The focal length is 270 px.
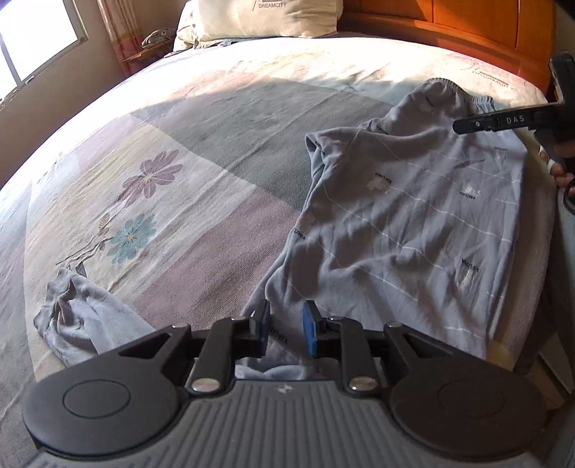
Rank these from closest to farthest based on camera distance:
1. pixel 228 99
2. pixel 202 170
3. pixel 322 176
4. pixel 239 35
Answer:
pixel 322 176, pixel 202 170, pixel 228 99, pixel 239 35

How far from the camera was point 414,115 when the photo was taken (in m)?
0.292

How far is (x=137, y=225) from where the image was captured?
0.278 meters

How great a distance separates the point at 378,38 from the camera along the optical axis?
584 mm

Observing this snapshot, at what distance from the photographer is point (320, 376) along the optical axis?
138 millimetres

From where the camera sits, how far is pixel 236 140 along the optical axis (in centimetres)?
33.6

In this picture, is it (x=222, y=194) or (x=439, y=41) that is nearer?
(x=222, y=194)

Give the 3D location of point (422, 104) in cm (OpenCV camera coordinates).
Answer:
(18.8, -18.6, 29.3)

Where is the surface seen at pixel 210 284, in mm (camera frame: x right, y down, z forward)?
(-61, 35, 212)

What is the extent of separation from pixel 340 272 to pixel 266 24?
89.7cm

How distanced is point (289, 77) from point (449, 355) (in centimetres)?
52.1

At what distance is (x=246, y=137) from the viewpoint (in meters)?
0.336

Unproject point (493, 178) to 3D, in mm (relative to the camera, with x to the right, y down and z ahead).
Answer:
(229, -70, 219)

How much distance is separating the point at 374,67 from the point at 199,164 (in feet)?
1.318

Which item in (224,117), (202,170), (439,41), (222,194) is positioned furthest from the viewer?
(439,41)

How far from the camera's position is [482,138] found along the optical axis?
0.856 feet

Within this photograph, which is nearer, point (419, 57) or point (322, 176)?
point (322, 176)

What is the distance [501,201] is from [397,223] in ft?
0.415

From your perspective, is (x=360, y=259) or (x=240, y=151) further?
(x=240, y=151)

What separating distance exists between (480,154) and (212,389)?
1.138ft

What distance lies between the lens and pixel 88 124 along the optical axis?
0.640 metres

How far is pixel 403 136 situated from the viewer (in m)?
0.273

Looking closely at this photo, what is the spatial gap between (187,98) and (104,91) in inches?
77.31
